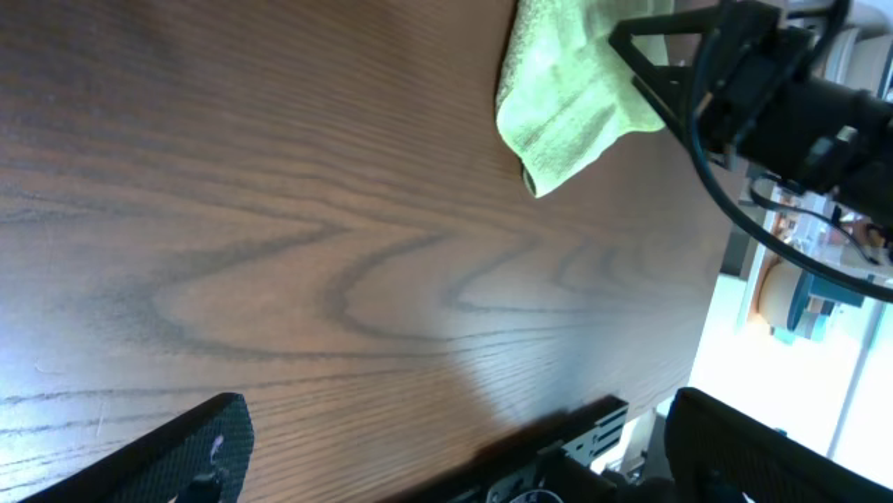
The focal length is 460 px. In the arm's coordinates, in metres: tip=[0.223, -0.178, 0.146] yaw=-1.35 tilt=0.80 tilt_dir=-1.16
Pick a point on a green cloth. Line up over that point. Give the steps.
Green cloth: pixel (572, 105)
Going straight down, the gripper lands at: (195, 247)
Offset right in the image ≈ 0.286 m
Offset up in the image ≈ 0.062 m
Image right, in the arm's axes = (cos(yaw), sin(yaw)) = (cos(-1.35), sin(-1.35)) = (0.219, -0.976)
Image up, in the arm's axes = (-sin(yaw), cos(yaw)) = (0.976, 0.219)
Move = offset right × image right + offset up × image up = 0.286 × (0.219, -0.976) + 0.062 × (0.976, 0.219) = (0.123, -0.266) m
Goal = tip + move = (0.223, -0.178) + (0.123, -0.266) = (0.346, -0.444) m
Distance to move = √(0.123² + (-0.266)²) = 0.293 m
Lined up to begin with (within 0.02 m)? 0.293 ≥ 0.02, so no
